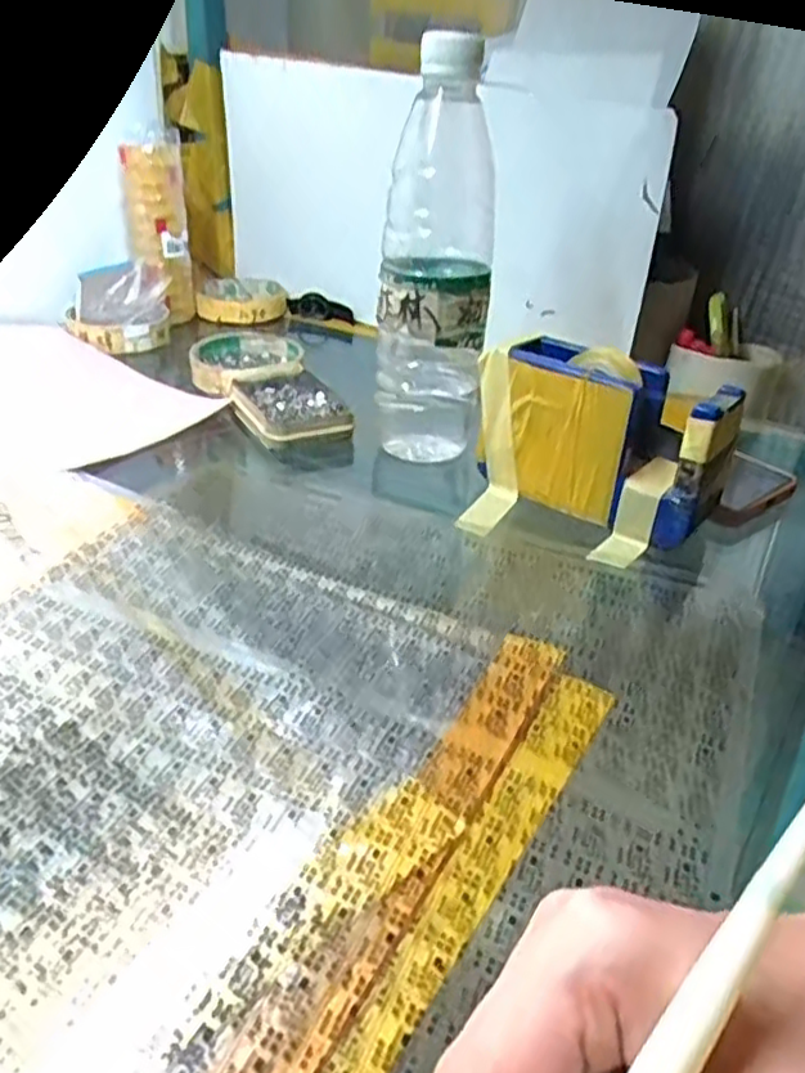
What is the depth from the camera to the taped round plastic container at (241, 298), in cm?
77.3
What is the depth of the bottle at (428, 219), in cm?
46.0
